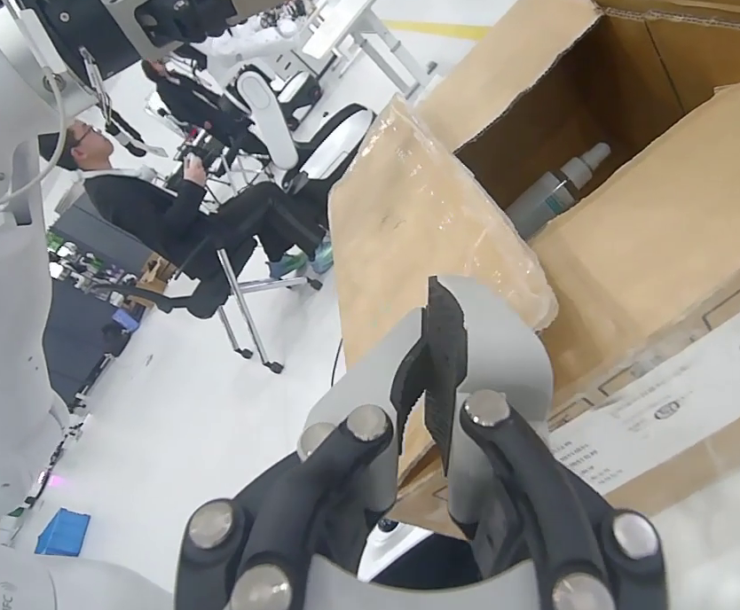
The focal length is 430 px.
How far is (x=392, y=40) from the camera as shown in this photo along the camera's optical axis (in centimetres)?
197.6

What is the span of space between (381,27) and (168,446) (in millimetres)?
2523

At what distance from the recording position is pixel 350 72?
4.282 metres

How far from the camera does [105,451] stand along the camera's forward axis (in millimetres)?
3352

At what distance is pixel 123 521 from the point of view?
2.527 meters

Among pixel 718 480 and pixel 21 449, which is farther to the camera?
pixel 21 449

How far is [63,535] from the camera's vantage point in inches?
103.44

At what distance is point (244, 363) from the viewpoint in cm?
247.7

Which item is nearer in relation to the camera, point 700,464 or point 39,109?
point 700,464

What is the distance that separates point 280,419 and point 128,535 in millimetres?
1285

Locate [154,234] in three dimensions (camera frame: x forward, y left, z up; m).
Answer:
(1.809, 0.868, 0.276)

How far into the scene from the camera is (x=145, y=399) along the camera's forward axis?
11.018 ft

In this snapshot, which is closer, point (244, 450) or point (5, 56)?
point (5, 56)

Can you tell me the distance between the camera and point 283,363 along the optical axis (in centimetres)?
213.3

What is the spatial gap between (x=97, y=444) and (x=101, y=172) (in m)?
2.828

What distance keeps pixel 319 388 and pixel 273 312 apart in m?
0.896

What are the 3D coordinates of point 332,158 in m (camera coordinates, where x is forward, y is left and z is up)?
(2.288, 0.223, 0.762)
